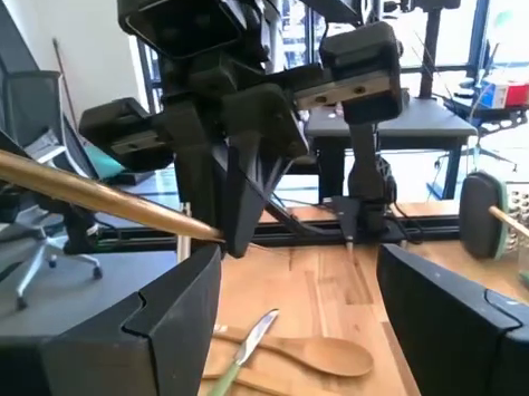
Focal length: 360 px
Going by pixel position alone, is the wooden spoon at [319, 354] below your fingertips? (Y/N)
Y.

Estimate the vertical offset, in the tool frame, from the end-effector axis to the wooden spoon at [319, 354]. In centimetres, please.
31.2 centimetres down.

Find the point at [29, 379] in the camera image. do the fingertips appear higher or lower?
Higher.

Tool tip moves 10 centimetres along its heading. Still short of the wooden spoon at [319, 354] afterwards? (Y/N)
Y.

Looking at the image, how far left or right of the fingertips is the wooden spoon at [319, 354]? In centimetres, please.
5.7 centimetres to the right.

